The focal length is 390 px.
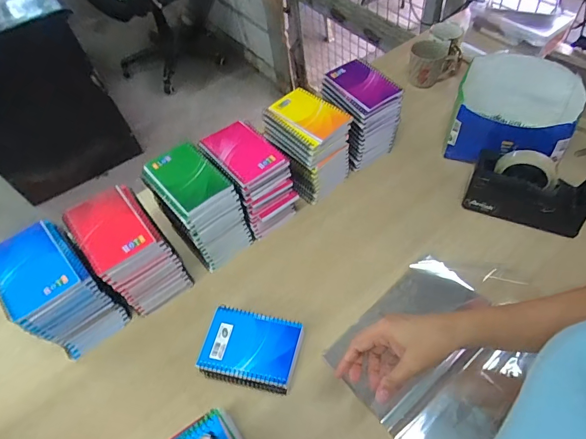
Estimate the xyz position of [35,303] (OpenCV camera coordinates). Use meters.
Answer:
(-0.325, 0.107, 0.533)

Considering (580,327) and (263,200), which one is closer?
(580,327)

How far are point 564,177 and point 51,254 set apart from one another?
38.62 inches

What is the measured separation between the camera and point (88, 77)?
6.823ft

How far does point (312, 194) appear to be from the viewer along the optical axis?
2.527 feet

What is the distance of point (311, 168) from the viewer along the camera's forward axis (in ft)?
2.313

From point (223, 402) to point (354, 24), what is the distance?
180.2 centimetres

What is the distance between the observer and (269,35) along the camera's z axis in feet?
8.362

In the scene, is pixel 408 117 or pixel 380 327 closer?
pixel 380 327

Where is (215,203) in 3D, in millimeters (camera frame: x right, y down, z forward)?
(-116, -24, 618)

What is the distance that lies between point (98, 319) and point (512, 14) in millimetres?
1323

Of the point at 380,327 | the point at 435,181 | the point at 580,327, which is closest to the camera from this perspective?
the point at 580,327

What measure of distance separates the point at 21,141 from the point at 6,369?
73.25 inches

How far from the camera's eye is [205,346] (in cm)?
58.1

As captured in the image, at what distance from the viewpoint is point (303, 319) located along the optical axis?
0.660m

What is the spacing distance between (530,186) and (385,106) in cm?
30.2

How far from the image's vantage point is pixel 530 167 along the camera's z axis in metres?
0.648

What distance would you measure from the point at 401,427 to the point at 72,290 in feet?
1.585

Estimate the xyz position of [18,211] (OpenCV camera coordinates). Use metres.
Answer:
(-1.536, -0.044, 2.373)

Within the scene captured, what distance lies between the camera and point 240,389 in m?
0.588

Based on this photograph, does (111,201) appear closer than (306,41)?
Yes

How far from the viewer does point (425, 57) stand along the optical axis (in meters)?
0.962

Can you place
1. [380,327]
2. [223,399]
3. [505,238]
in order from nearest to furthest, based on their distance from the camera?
[380,327], [223,399], [505,238]
